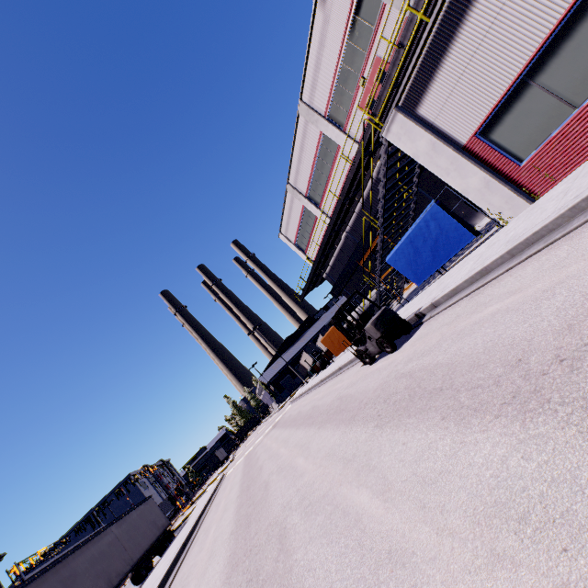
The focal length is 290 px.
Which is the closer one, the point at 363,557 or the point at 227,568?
the point at 363,557

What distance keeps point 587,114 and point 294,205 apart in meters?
25.4

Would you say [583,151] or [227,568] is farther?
[583,151]

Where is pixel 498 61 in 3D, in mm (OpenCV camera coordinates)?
(4892, -5573, 7035)

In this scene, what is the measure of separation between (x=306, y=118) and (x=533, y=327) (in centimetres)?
2310

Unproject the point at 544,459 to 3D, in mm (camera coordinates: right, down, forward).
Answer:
(1736, 1150, 2039)

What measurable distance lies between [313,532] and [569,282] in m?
4.69

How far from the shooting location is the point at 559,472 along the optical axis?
1.88m

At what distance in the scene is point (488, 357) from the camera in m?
3.86

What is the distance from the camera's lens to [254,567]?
4.90 metres

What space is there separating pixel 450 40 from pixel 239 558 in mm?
12841

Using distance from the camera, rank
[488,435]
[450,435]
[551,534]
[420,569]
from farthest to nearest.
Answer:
[450,435] > [488,435] > [420,569] > [551,534]

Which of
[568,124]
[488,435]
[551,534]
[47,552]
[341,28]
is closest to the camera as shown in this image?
[551,534]

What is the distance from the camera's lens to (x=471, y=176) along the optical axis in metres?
8.85

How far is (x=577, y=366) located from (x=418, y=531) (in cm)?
193

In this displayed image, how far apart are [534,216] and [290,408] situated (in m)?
28.8

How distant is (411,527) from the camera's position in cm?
259

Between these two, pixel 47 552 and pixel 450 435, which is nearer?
pixel 450 435

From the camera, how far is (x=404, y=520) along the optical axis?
2.74 metres

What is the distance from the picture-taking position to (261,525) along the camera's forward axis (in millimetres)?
6461

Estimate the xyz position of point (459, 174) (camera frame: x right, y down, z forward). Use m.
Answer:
(5.10, -3.69, 9.05)

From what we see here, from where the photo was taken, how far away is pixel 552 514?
5.65 ft

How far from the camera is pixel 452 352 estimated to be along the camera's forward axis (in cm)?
508
